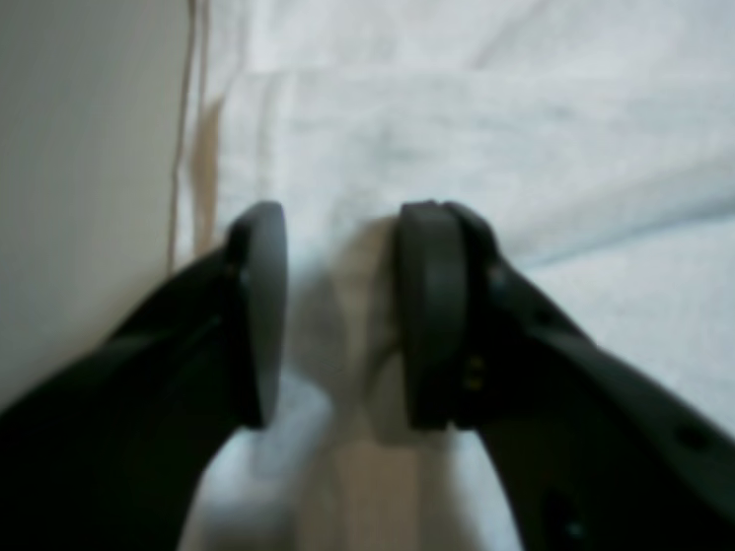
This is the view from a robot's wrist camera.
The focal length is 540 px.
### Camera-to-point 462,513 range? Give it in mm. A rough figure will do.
Roughly 126 mm.

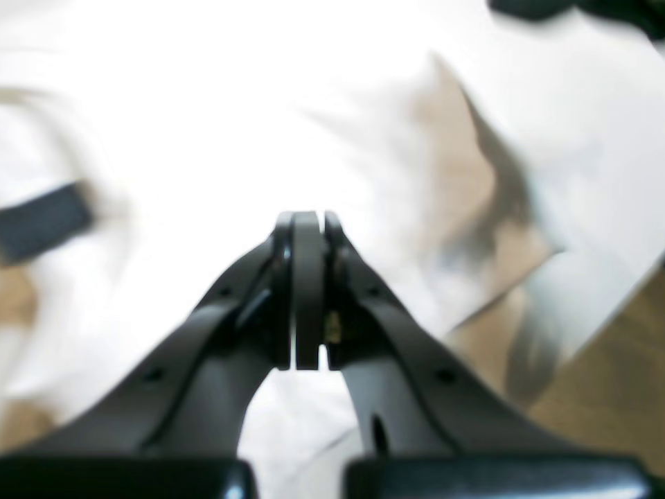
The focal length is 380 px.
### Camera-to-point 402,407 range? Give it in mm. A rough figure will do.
Roughly 67 mm.

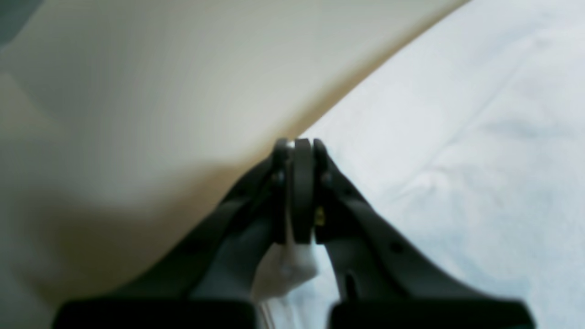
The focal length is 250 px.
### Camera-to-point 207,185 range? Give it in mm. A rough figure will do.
Roughly 183 mm.

